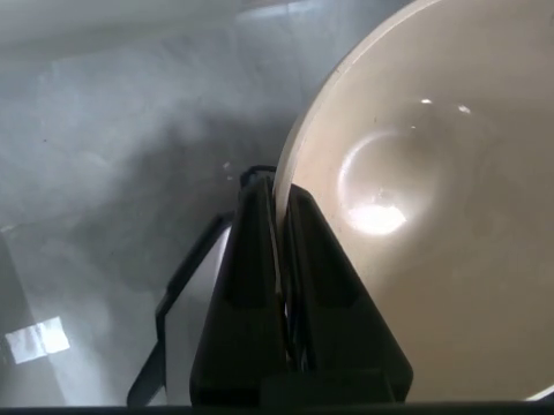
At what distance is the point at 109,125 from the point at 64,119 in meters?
0.066

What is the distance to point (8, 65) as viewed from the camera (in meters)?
0.484

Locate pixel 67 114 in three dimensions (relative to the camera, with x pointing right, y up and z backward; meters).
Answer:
(-0.321, 0.142, -0.553)

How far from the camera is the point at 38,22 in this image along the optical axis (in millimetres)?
359

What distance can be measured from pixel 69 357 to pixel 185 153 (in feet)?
1.422

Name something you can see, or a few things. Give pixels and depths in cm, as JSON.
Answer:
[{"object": "bowl", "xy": [457, 197], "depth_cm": 18.5}]

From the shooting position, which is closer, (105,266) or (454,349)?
(454,349)

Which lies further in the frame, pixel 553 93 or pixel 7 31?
pixel 7 31

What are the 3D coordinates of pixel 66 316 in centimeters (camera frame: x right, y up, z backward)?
(-37.3, -19.3, -63.5)

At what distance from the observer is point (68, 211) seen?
1.934ft

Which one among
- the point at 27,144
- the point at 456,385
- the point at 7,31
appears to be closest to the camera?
the point at 456,385

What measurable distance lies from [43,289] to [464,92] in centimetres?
68.0

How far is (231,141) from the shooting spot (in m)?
0.636

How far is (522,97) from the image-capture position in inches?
6.40

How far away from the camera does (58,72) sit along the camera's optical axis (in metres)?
0.536

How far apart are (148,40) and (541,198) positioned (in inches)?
21.85

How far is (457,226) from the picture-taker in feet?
0.613

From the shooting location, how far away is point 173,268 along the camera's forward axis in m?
0.668
